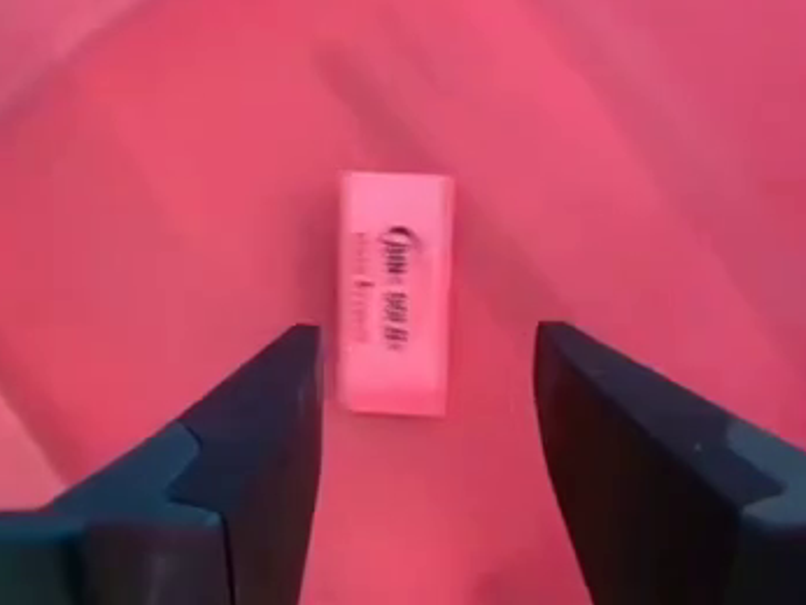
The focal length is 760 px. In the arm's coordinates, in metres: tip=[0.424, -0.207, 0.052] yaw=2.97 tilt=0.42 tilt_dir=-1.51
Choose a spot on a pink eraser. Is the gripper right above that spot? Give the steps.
Pink eraser: pixel (394, 203)
Spot straight below the gripper: (441, 326)
Offset right in the image ~ -0.009 m
Offset up in the image ~ 0.025 m
Image right, in the arm's axes = (cos(yaw), sin(yaw)) = (cos(2.97), sin(2.97)) = (-0.985, 0.171)
Image up, in the arm's axes = (-sin(yaw), cos(yaw)) = (-0.171, -0.985)
Move = offset right * image right + offset up * image up = -0.009 * (-0.985, 0.171) + 0.025 * (-0.171, -0.985) = (0.005, -0.026) m
New position = tip + move = (0.424, -0.207) + (0.005, -0.026) = (0.429, -0.233) m
Distance to move = sqrt(0.005**2 + (-0.026)**2) = 0.026 m
Lined up (within 0.02 m)? 0.026 >= 0.02, so no
